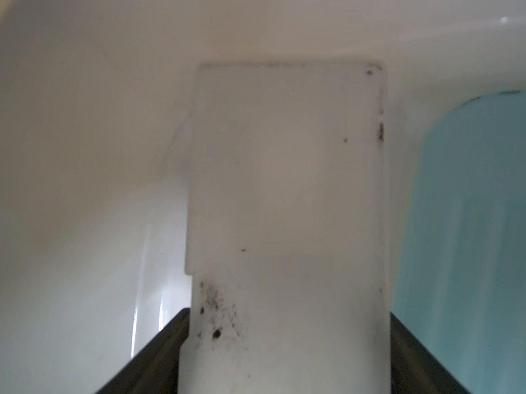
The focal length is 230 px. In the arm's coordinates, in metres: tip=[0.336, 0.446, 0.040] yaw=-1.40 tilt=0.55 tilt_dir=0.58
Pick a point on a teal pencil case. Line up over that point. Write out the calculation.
Teal pencil case: at (515, 231)
Where the gripper would land: (277, 320)
Gap right in the picture ≈ 0.087 m
Gap up in the picture ≈ 0.036 m
Picture right, in the arm's axes = (cos(yaw), sin(yaw)) = (cos(-1.40), sin(-1.40)) = (0.170, -0.985)
Picture up, in the arm's axes = (-sin(yaw), cos(yaw)) = (0.985, 0.170)
Move = gap right × picture right + gap up × picture up = 0.087 × (0.170, -0.985) + 0.036 × (0.985, 0.170) = (0.050, -0.080) m
New position = tip + move = (0.336, 0.446) + (0.050, -0.080) = (0.386, 0.366) m
Distance to move = √(0.050² + (-0.080)²) = 0.094 m
Lined up already (within 0.02 m)? 0.094 ≥ 0.02, so no
